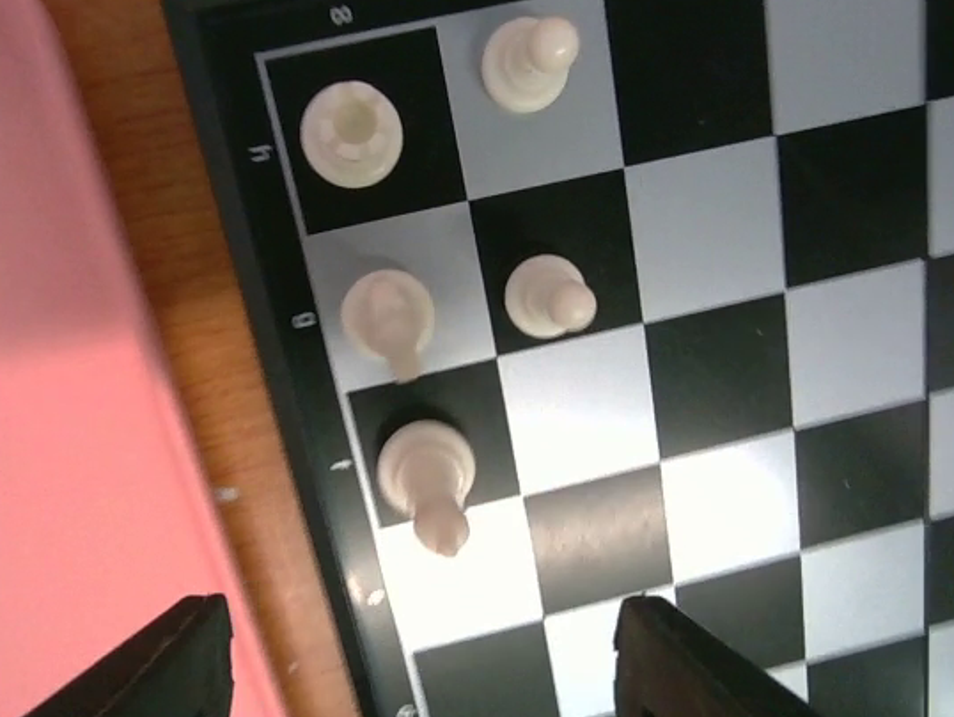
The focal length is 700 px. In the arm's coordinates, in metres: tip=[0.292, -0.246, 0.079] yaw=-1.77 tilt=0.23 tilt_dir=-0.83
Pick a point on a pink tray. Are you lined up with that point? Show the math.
Pink tray: at (39, 517)
Going straight down, the gripper lands at: (396, 508)
Error right in the image ≈ -0.078 m
Error up in the image ≈ -0.009 m
Image right, in the arm's axes = (cos(yaw), sin(yaw)) = (cos(-1.77), sin(-1.77)) = (-0.198, -0.980)
Image up, in the arm's axes = (-sin(yaw), cos(yaw)) = (0.980, -0.198)
Move = error right × image right + error up × image up = -0.078 × (-0.198, -0.980) + (-0.009) × (0.980, -0.198) = (0.007, 0.078) m
Target = tip + move = (0.292, -0.246) + (0.007, 0.078) = (0.299, -0.168) m
Length of the move = √(0.007² + 0.078²) = 0.078 m
Lined up (within 0.02 m)? 0.078 ≥ 0.02, so no
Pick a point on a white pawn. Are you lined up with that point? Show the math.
White pawn: at (552, 304)
Going straight down, the gripper lands at: (396, 508)
Error right in the image ≈ 0.026 m
Error up in the image ≈ 0.042 m
Image right, in the arm's axes = (cos(yaw), sin(yaw)) = (cos(-1.77), sin(-1.77)) = (-0.198, -0.980)
Image up, in the arm's axes = (-sin(yaw), cos(yaw)) = (0.980, -0.198)
Move = error right × image right + error up × image up = 0.026 × (-0.198, -0.980) + 0.042 × (0.980, -0.198) = (0.036, -0.034) m
Target = tip + move = (0.292, -0.246) + (0.036, -0.034) = (0.328, -0.280) m
Length of the move = √(0.036² + (-0.034)²) = 0.050 m
Lined up (within 0.02 m)? 0.050 ≥ 0.02, so no
